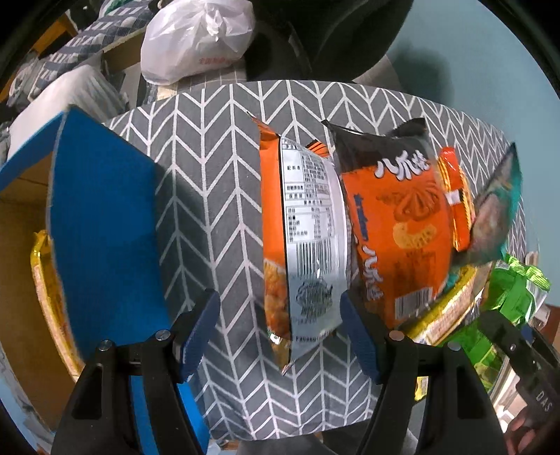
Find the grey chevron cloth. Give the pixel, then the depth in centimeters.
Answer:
(217,168), 15.5 centimeters

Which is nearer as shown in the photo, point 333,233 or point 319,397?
point 333,233

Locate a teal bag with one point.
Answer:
(496,207)

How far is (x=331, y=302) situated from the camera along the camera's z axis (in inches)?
4.80

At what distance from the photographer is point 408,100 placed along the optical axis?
16.7 cm

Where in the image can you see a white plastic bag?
(196, 38)

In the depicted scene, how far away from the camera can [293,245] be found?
0.11 meters

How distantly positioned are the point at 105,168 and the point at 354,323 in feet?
0.49

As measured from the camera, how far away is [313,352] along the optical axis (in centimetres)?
16.2

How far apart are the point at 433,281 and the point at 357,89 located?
0.596ft

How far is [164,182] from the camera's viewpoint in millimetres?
152

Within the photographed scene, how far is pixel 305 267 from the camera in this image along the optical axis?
0.11m

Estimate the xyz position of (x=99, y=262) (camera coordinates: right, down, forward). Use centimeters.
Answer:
(-8.9, 1.4, 7.9)

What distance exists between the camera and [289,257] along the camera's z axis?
10.7 cm

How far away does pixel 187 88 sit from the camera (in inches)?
12.26

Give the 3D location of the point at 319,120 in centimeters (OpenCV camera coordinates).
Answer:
(3.4, -9.7, 16.1)

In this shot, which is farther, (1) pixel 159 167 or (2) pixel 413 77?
(2) pixel 413 77

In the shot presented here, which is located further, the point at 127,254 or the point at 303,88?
the point at 303,88

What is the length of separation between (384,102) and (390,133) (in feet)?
0.13

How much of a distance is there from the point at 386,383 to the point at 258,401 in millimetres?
165

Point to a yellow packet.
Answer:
[46, 280]
